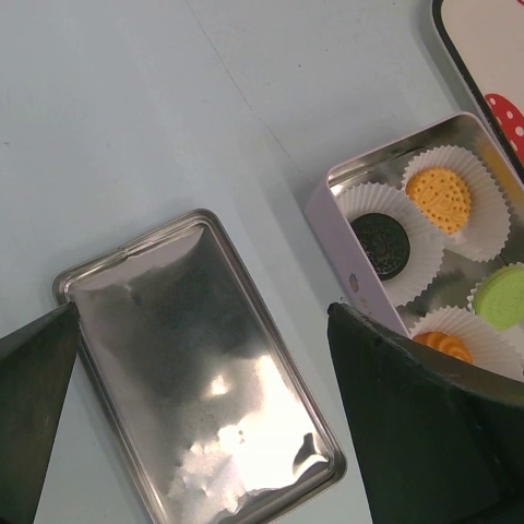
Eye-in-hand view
Query: Quick one: tapping the tin lid to move it farther from the green cookie located at [507, 295]. left or right side, as seen in the image?
[1] right
[2] left
Result: [1] right
Query: With the least rotation, the arm should get the black cookie located at [381, 242] off the edge of the image. Should the camera yaw right or left?
[1] right
[2] left
Result: [2] left
Query: Hauling the green cookie located at [507, 295] over to the black cookie located at [381, 242], which side of the green cookie located at [507, 295] is the trailing side, left or right?
[1] left
[2] right
Result: [2] right
